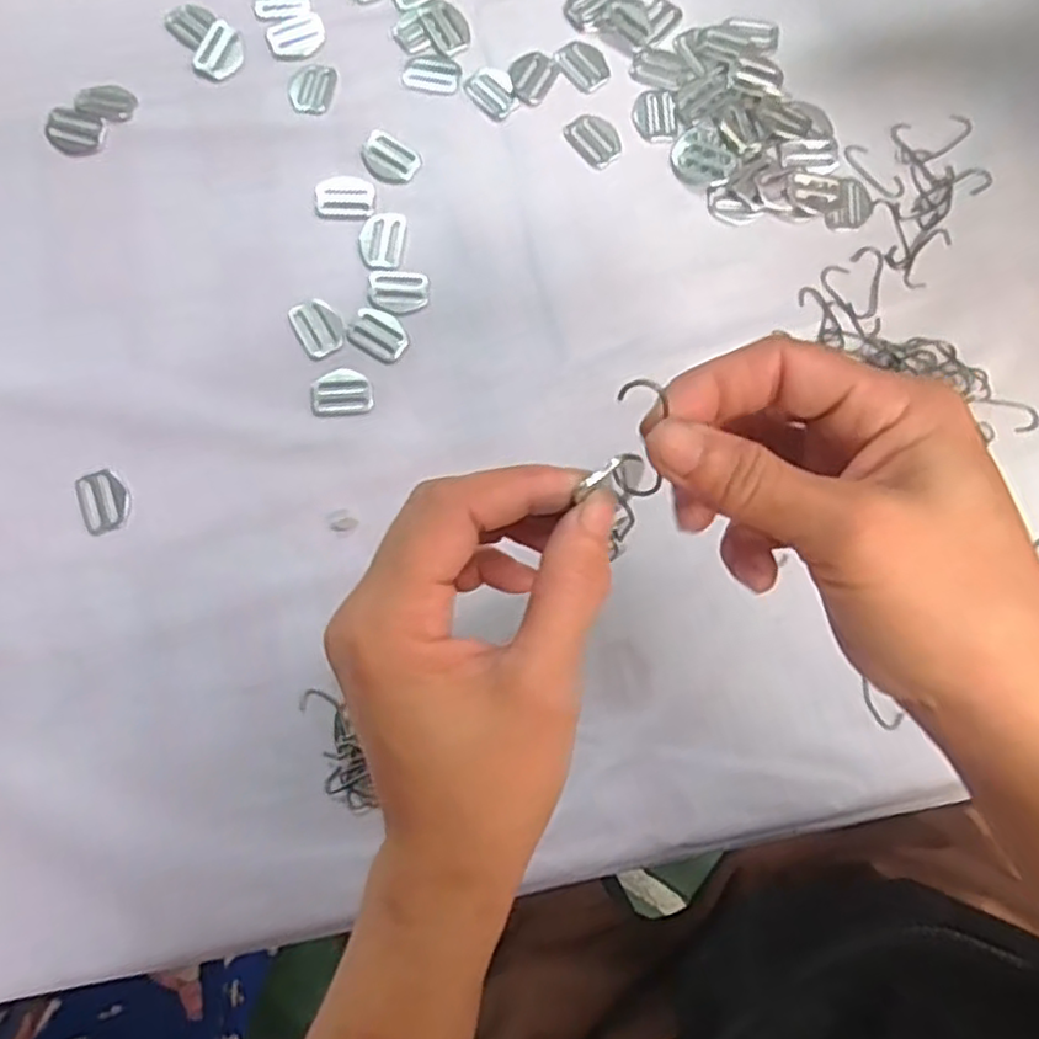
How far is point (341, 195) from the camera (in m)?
0.449
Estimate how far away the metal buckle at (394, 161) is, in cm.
45.9
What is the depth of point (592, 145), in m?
0.459
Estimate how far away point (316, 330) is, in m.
0.432
